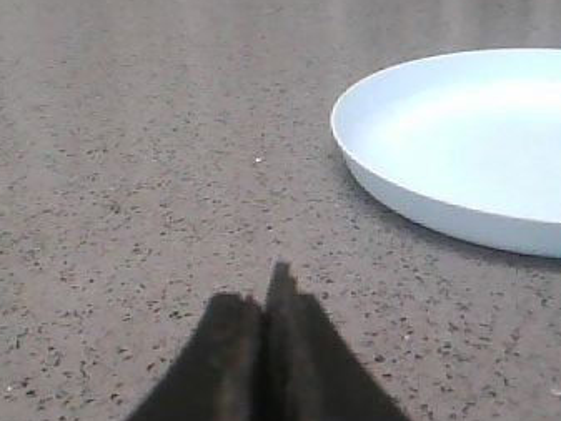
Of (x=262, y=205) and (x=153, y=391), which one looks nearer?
(x=153, y=391)

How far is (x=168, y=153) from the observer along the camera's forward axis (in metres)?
0.374

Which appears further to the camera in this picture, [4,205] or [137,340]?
[4,205]

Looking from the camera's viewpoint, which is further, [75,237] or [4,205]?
[4,205]

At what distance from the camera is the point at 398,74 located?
40.6cm

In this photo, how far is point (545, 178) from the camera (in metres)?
0.337

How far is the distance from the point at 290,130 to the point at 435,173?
82mm

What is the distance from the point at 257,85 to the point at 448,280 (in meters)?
0.214

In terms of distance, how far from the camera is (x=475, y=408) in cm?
22.0

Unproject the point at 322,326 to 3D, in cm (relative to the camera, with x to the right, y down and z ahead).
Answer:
(0.5, 1.5, 10.8)

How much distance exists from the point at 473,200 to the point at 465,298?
0.068 m

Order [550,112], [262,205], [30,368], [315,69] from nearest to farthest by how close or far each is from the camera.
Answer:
1. [30,368]
2. [262,205]
3. [550,112]
4. [315,69]

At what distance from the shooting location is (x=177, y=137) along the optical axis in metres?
0.392

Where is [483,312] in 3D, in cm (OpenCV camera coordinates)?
(6.3, 3.1, 25.7)

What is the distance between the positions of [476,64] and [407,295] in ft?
0.642

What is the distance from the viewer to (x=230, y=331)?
0.346ft

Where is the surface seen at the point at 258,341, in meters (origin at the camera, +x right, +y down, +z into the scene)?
(-0.003, 0.017, 0.106)

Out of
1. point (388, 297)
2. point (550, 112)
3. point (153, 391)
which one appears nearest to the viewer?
point (153, 391)

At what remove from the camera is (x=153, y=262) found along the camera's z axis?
291 mm

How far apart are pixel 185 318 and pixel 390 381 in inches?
2.71

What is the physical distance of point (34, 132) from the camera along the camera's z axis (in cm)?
40.4

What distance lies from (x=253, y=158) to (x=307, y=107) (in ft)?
0.230

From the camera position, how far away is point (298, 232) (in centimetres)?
30.6
